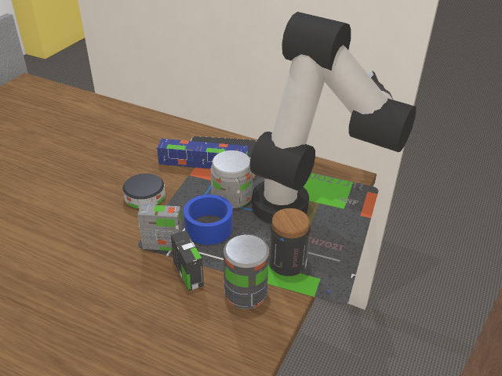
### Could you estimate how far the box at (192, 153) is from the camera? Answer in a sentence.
The box at (192, 153) has a depth from the camera of 119.4 cm.

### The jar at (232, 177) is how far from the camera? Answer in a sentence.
The jar at (232, 177) appears at a camera distance of 105.6 cm.

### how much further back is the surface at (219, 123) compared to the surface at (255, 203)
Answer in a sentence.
Along the optical axis, the surface at (219, 123) is offset behind the surface at (255, 203) by 65.4 cm.

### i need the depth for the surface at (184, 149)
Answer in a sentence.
From the viewpoint of this photo, the surface at (184, 149) is 119.4 cm away.

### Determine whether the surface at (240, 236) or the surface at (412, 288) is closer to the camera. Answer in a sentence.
The surface at (240, 236) and the surface at (412, 288) differ in depth, and the closer of them is the surface at (240, 236).

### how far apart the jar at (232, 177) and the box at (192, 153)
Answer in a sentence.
The actual distance between the jar at (232, 177) and the box at (192, 153) is close to 17.6 cm.

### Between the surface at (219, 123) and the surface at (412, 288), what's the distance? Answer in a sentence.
Measured in 3D, the distance from the surface at (219, 123) to the surface at (412, 288) is 95.3 cm.

